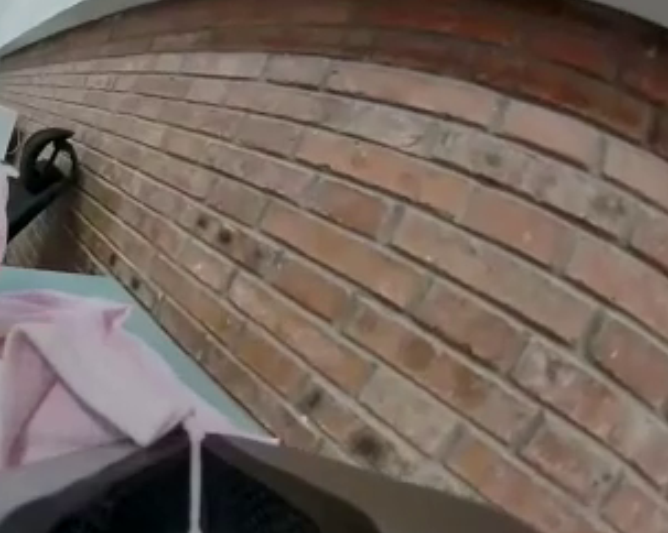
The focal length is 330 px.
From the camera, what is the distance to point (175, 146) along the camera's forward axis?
587 millimetres

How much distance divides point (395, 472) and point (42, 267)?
1075 millimetres

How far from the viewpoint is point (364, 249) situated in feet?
1.420

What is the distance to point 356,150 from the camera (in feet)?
1.486

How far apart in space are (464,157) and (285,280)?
0.273 meters

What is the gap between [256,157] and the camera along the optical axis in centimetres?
50.9

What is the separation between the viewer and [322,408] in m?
0.420

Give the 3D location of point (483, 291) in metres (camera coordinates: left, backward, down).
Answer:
(-0.164, -0.380, 0.026)

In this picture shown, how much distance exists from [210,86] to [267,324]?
1.531ft

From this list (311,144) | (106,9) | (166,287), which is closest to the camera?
(311,144)

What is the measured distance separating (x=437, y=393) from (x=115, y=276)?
0.636m

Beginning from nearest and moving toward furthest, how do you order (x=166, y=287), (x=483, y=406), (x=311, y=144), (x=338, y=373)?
(x=483, y=406), (x=338, y=373), (x=311, y=144), (x=166, y=287)

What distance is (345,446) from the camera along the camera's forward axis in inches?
15.86

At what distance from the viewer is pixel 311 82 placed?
0.489 meters

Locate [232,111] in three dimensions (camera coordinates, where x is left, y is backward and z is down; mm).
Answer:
(163, -540, -278)

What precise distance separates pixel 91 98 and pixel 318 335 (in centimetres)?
98.9

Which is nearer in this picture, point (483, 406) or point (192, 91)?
point (483, 406)

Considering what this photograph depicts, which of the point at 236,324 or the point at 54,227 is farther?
the point at 54,227

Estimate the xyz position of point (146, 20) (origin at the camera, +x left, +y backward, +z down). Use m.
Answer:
(0.456, -0.700, -0.704)

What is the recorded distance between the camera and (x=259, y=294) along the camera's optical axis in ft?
1.561

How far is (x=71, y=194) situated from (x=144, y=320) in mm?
550

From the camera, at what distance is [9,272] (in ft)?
1.259

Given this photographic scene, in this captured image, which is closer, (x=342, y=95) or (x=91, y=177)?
(x=342, y=95)
